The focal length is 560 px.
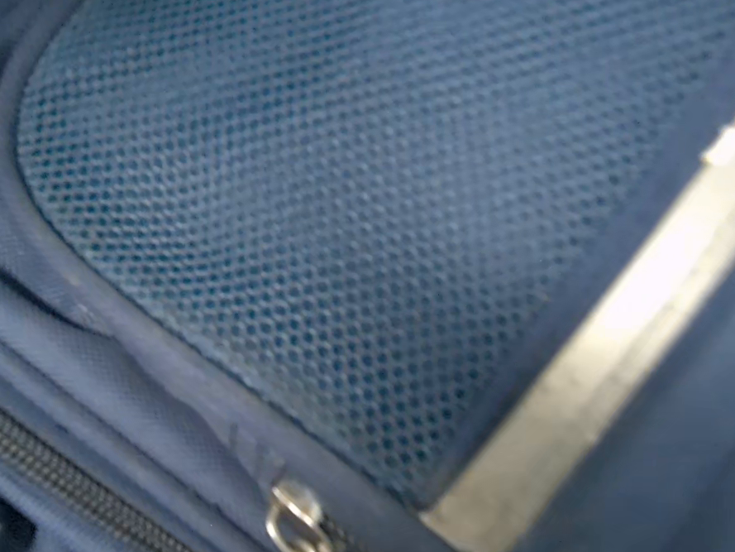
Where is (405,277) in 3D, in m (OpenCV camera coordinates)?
(0.005, 0.001, 0.079)

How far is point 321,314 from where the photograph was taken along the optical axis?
79 millimetres

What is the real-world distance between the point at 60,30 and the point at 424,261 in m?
0.075

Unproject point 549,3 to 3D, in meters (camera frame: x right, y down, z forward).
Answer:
(0.025, -0.035, 0.089)

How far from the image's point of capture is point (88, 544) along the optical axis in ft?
0.282

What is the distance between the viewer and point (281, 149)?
8.7cm

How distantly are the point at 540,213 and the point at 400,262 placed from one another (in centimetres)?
1.9

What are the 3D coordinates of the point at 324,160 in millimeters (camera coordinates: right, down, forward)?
(-7, -15, 85)

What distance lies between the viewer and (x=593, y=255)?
0.075 meters

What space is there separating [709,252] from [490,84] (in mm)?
35

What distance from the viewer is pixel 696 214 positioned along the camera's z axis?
0.075 metres

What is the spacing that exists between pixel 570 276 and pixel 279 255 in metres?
0.039

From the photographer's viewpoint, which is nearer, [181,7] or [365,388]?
[365,388]

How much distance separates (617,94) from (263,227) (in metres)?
0.050

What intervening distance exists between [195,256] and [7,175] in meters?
0.036

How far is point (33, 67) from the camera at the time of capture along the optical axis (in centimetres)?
9.5

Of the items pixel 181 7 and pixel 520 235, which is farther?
pixel 181 7

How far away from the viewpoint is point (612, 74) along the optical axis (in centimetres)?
8.3

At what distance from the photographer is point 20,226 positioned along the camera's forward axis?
0.284 feet

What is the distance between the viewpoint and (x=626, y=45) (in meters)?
0.084
